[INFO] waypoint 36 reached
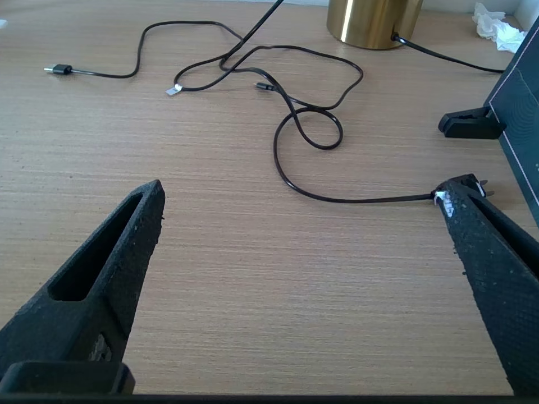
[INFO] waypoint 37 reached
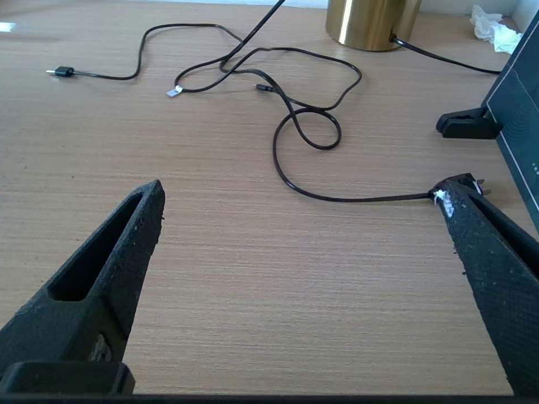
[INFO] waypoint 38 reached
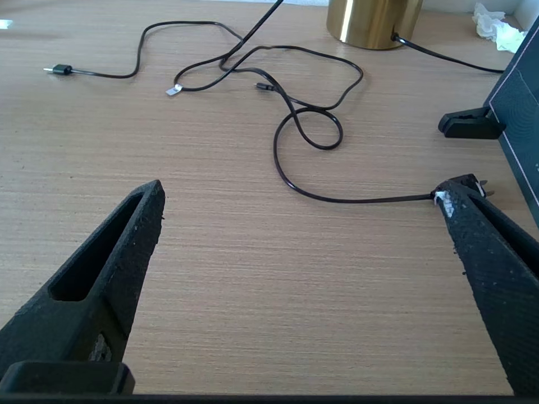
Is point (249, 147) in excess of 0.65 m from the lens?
no
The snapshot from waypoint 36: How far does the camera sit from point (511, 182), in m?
0.36 m
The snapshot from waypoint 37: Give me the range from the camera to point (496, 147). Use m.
0.39 m
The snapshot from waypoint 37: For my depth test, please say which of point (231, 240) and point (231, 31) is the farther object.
point (231, 31)
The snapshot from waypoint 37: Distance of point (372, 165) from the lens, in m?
0.37 m
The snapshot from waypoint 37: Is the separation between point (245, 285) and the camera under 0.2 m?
no
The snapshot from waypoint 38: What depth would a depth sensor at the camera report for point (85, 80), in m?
0.43 m
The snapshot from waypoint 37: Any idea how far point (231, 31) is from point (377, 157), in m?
0.29 m
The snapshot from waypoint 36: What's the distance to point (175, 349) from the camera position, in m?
0.26 m
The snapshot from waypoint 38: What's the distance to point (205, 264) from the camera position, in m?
0.30 m
